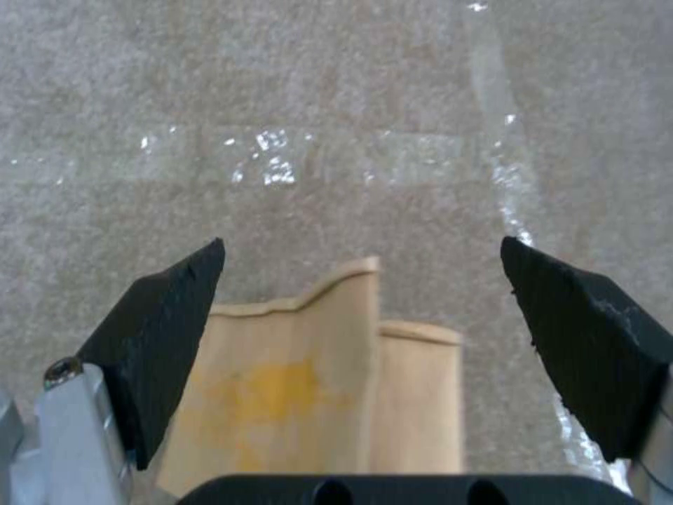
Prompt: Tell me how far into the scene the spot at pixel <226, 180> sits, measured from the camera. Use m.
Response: It's 0.249 m away.

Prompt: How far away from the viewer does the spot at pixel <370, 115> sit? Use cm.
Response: It's roughly 29.6 cm from the lens.

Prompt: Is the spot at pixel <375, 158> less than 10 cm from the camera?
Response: No

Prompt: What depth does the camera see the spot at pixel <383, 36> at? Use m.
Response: Maybe 0.330 m.

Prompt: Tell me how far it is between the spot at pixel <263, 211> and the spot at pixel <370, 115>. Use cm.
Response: Roughly 11.6 cm.

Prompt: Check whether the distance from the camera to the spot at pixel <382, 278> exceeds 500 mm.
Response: No

